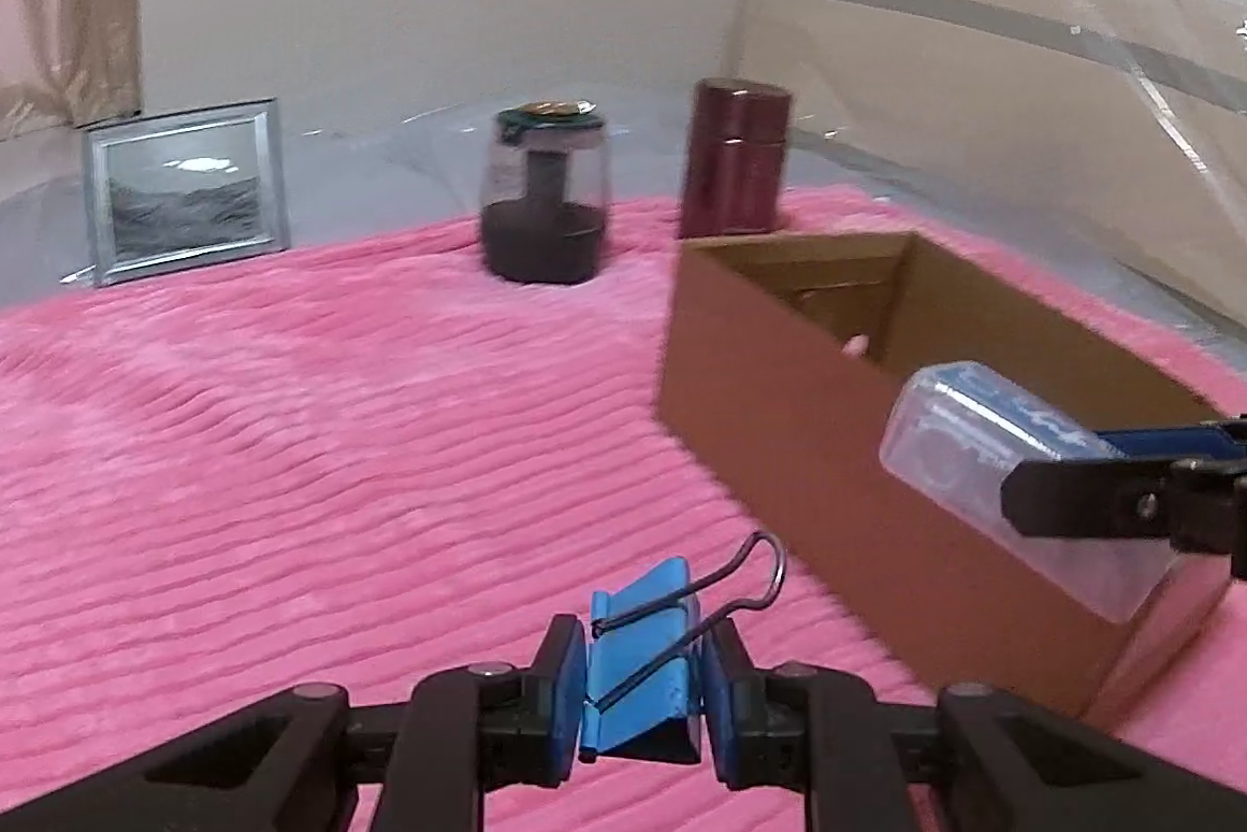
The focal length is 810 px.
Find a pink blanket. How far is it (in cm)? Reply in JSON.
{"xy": [238, 458], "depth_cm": 45.7}
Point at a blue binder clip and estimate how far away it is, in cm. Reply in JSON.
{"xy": [643, 675], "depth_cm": 13.4}
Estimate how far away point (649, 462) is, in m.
0.494
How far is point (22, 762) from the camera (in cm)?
25.9
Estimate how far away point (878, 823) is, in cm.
6.6
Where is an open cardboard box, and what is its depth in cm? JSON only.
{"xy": [840, 404], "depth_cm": 37.6}
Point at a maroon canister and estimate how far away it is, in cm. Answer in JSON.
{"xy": [738, 159], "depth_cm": 82.0}
